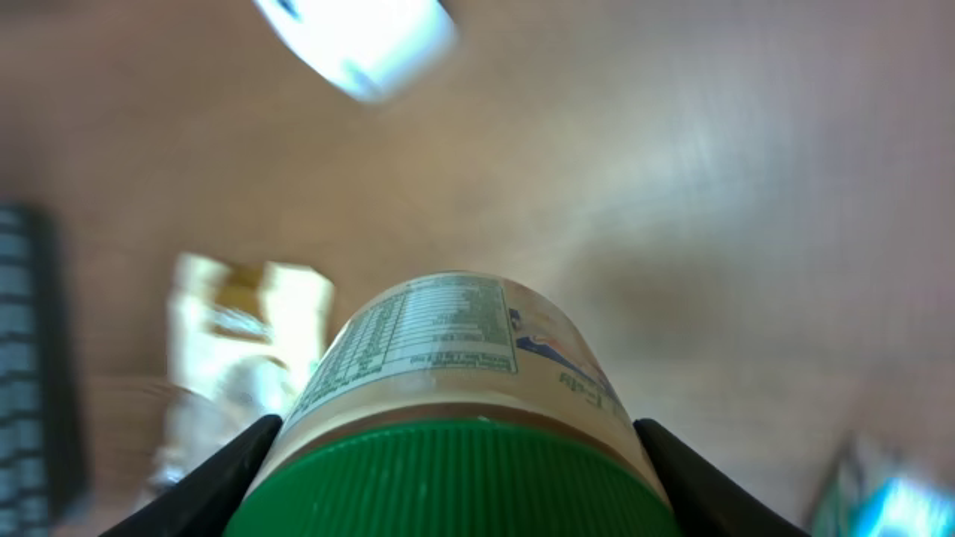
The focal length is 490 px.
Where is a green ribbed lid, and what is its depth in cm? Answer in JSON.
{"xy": [455, 476], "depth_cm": 6.1}
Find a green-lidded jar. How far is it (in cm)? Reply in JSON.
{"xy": [455, 434], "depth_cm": 6.6}
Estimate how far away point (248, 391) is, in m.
0.38
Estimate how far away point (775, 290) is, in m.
0.26
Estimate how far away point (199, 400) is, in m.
0.39
